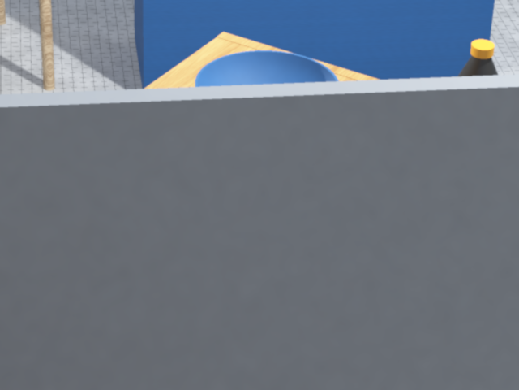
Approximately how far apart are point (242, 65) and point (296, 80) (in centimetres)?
6.7

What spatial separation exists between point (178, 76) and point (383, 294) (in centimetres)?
62.7

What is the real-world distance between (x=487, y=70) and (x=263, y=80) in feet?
1.173

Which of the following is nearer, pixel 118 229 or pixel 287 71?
pixel 118 229

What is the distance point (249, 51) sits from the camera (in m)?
1.873

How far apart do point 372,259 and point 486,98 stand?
0.170m

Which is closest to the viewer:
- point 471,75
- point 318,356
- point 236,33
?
point 318,356

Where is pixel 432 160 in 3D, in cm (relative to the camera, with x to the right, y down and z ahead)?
(13.9, -2.8, 127.2)

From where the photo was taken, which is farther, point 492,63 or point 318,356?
point 492,63

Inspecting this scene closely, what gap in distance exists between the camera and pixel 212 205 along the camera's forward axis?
126.7 cm

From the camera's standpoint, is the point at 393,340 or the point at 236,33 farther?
the point at 236,33

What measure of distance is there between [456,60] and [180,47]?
0.680 m

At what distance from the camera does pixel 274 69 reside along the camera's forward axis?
73.70 inches

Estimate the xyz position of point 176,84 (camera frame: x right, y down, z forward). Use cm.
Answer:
(-9.8, -13.0, 187.1)

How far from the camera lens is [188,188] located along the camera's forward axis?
4.117 feet

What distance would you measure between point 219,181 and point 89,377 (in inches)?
8.60

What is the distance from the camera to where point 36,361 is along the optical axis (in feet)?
4.355

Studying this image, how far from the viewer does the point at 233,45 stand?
6.434 ft

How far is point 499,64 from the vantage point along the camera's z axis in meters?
4.023

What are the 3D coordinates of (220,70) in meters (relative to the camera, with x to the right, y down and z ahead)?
(-0.046, -0.146, 1.852)

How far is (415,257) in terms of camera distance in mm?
1322

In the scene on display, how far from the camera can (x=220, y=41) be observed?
1.969 m

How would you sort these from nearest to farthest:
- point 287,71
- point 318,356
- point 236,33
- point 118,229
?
point 118,229
point 318,356
point 287,71
point 236,33
